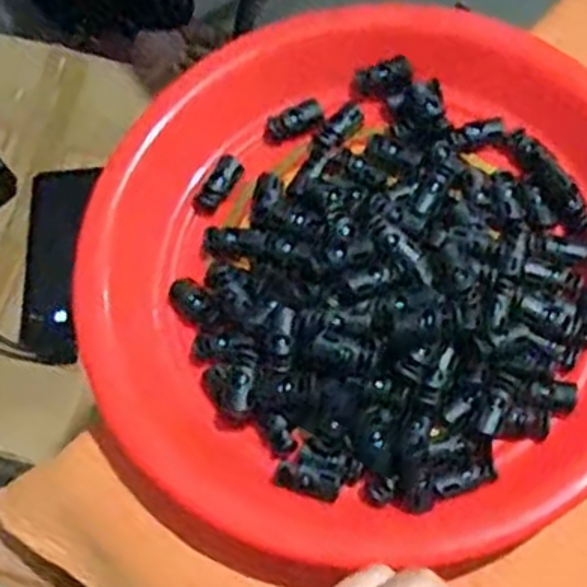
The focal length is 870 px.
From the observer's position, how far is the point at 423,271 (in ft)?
1.19

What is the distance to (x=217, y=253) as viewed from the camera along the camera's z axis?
1.353 ft

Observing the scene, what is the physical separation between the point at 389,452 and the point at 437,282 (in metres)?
0.07

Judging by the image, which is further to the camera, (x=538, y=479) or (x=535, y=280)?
(x=535, y=280)

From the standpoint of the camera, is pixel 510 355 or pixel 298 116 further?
pixel 298 116

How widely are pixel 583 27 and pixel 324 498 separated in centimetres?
28.3

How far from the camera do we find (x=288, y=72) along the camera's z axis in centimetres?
43.3

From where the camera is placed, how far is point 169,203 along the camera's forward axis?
422 mm

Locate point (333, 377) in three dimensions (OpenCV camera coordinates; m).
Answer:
(0.017, 0.034, 0.355)

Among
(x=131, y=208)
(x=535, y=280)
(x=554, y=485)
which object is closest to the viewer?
(x=554, y=485)

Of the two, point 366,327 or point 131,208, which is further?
point 131,208

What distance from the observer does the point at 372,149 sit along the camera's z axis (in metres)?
0.42

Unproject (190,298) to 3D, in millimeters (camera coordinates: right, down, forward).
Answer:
(-45, 3, 399)

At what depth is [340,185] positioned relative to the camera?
0.40 metres

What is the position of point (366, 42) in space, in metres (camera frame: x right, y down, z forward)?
(0.036, -0.120, 0.431)

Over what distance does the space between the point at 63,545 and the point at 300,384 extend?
5.35 inches

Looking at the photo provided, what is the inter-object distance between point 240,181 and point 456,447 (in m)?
0.17

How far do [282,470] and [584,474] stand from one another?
0.12 m

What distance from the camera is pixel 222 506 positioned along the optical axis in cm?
35.1

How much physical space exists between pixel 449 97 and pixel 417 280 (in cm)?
11.2

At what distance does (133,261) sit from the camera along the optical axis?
410mm

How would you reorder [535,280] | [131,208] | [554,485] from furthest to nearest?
[131,208], [535,280], [554,485]

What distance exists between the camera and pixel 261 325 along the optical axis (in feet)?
1.24
